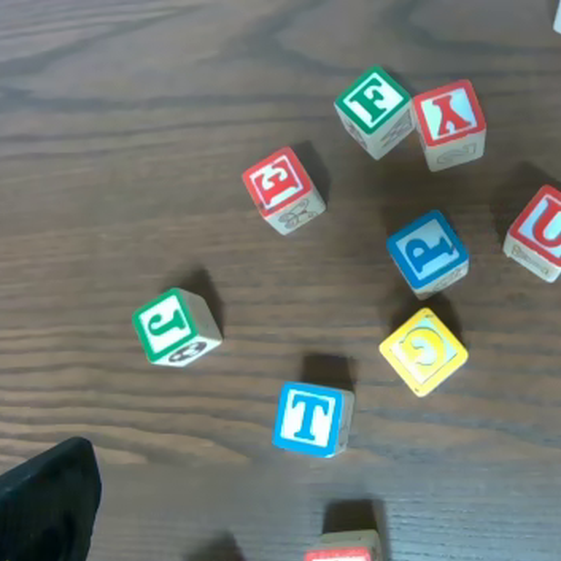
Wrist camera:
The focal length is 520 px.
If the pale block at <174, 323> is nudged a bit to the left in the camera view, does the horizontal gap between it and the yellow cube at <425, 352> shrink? no
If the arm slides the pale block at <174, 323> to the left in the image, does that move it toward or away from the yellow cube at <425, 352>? away from
